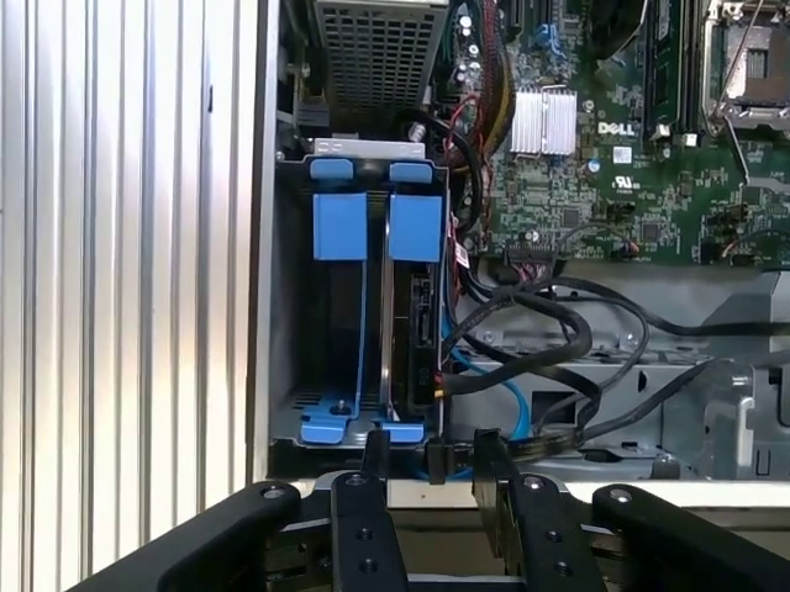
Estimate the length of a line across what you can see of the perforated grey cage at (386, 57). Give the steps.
Real span ~ 5.0 cm
Endpoints: (327, 57), (435, 57)
Apparent span = 435 - 327 = 108 px
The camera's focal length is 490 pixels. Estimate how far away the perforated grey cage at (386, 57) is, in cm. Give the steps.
Depth = focal length * real span / apparent span = 490 * 5.0 / 108 = 22.7 cm
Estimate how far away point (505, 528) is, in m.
0.105
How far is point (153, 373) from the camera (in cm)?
33.8
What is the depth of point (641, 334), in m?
0.350
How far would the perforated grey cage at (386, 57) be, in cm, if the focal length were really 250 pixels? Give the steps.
Depth = focal length * real span / apparent span = 250 * 5.0 / 108 = 11.6 cm
